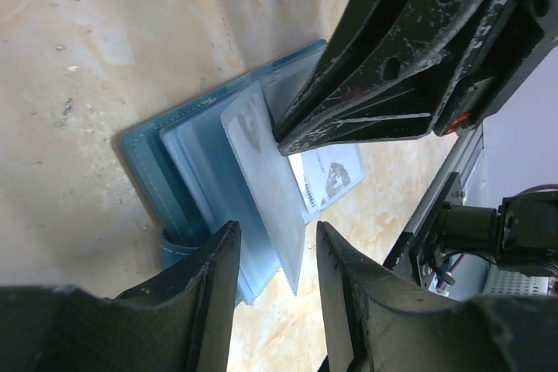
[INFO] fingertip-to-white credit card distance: 8.4 cm
